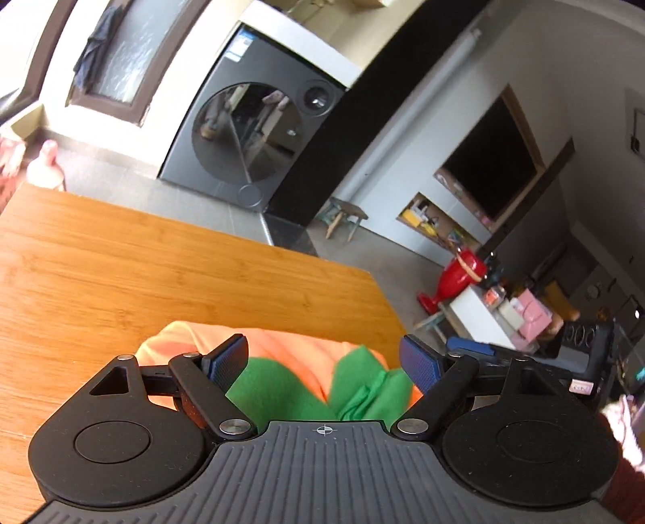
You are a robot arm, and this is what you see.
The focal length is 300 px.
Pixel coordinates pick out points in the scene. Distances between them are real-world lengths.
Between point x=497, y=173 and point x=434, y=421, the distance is 3.7m.
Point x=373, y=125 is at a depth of 1.6m.
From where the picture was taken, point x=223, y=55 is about 1.0m away.
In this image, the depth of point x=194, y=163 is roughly 1.3m.
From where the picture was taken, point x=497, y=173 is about 2.9m away.
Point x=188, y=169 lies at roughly 1.3m from the camera.
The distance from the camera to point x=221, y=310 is 0.3m.
